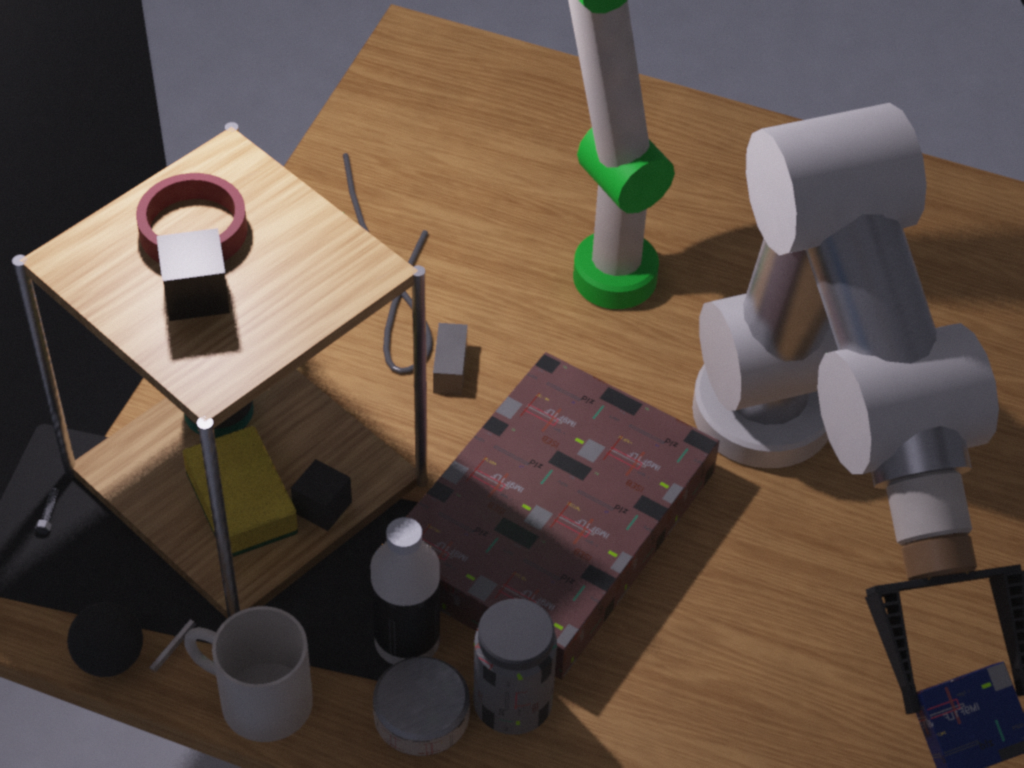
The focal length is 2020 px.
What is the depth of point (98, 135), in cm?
258.7
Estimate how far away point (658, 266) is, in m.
2.111
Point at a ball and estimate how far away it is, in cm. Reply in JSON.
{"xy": [105, 639], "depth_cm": 177.4}
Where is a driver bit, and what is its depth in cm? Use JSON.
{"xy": [171, 646], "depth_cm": 183.2}
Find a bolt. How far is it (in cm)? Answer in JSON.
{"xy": [47, 513], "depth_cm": 191.9}
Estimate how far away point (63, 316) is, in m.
2.651
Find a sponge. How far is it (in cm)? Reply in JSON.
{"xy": [245, 491], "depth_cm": 189.0}
